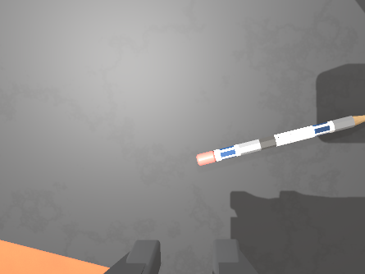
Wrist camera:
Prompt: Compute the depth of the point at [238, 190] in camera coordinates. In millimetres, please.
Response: 244 millimetres

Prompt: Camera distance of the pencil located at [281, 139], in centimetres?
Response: 22.9 centimetres

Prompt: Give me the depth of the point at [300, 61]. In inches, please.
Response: 8.9 inches

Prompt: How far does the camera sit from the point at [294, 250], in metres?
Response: 0.247 metres

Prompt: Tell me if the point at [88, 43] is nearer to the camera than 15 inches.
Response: yes

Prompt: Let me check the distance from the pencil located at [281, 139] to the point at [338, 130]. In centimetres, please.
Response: 3.9 centimetres

